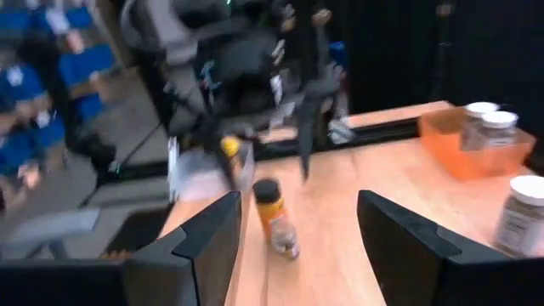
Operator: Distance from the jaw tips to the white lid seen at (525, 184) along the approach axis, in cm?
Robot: Around 20.9 centimeters
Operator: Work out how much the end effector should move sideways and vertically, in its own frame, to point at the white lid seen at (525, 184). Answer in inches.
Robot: Right: 11.9 inches, then down: 3.9 inches
